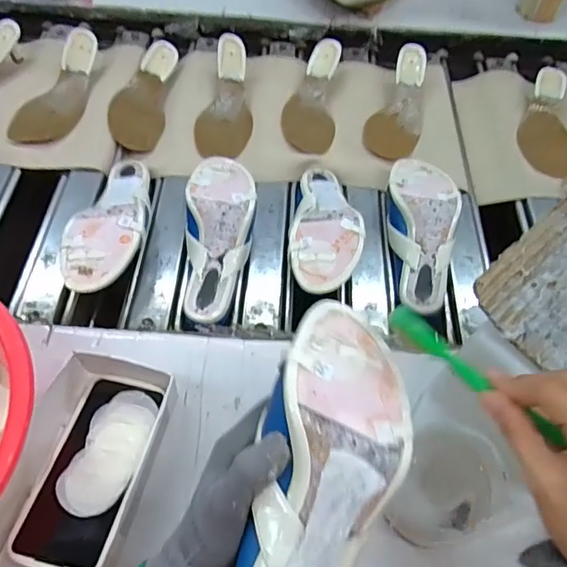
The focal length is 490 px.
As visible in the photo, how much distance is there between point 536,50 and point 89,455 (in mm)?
1026

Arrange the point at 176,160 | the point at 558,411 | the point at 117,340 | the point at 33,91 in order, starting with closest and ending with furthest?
the point at 558,411 < the point at 117,340 < the point at 176,160 < the point at 33,91

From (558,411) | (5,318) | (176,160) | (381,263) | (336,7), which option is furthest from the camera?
(336,7)

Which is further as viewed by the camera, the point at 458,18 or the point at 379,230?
the point at 458,18

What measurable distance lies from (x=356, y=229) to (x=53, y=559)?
0.441 meters

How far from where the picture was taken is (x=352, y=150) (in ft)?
2.466

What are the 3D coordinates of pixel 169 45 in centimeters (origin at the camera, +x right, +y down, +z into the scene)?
(-19.9, -41.7, 86.2)

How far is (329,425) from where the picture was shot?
29.2 cm

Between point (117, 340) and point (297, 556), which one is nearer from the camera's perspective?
point (297, 556)

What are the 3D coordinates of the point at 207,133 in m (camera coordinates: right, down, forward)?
(-0.118, -0.232, 0.759)

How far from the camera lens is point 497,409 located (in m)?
0.301

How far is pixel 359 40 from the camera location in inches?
35.15

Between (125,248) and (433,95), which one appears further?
(433,95)

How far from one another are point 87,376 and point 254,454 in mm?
273

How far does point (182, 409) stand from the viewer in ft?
1.621

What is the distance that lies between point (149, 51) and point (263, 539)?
799 millimetres

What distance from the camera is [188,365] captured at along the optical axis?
1.701 feet

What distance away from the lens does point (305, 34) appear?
0.909 metres

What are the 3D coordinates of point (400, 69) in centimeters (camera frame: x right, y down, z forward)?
(19.5, -35.6, 81.9)

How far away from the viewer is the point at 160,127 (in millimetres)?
774

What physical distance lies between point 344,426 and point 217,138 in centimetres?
57.4

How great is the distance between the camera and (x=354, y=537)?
287 millimetres

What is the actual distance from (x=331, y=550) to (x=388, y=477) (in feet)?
0.172
